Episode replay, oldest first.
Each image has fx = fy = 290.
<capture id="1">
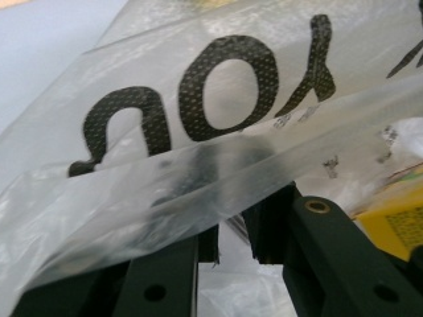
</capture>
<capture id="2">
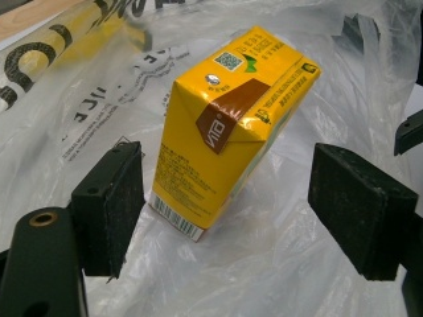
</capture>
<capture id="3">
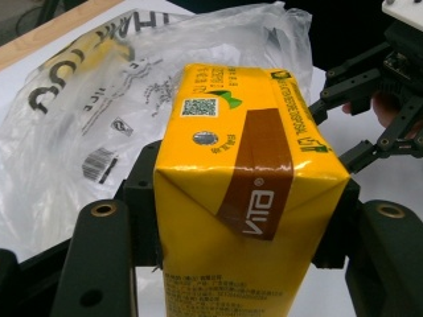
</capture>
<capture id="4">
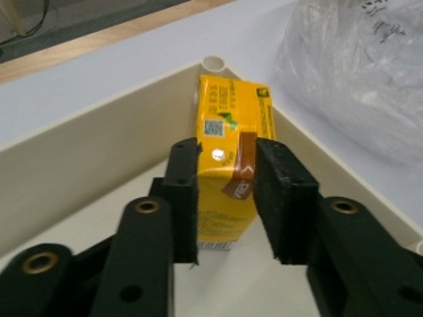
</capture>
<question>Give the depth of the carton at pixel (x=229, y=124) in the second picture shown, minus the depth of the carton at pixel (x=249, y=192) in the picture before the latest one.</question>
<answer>35 millimeters</answer>
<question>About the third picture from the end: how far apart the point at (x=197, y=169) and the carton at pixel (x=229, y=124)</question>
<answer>about 34 millimeters</answer>
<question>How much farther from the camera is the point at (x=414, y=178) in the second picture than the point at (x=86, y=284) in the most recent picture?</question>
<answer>195 millimeters</answer>
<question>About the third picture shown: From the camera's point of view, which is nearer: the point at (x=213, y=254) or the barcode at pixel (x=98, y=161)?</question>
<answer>the point at (x=213, y=254)</answer>
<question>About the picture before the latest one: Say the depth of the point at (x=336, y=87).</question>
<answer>about 257 millimeters</answer>
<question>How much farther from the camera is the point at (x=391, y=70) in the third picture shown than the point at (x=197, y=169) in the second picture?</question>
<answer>107 millimeters</answer>
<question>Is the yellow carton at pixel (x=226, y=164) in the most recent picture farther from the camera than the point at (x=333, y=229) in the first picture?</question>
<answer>yep</answer>
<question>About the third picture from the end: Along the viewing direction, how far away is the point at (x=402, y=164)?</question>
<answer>about 264 millimeters</answer>
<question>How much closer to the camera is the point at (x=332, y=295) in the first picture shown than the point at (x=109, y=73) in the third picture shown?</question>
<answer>248 millimeters</answer>
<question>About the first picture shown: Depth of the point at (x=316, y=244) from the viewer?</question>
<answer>about 62 millimeters</answer>
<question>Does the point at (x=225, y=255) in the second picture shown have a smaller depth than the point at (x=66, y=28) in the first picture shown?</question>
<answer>nope</answer>
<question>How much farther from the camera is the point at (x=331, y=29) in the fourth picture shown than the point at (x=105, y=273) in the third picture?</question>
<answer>214 millimeters</answer>
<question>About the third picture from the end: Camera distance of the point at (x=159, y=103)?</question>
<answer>about 223 millimeters</answer>
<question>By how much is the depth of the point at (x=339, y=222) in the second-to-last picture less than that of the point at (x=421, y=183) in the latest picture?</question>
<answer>201 millimeters</answer>
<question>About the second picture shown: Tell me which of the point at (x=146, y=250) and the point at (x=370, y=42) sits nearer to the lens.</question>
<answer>the point at (x=146, y=250)</answer>
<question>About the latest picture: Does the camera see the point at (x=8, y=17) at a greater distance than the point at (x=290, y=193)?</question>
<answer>yep</answer>
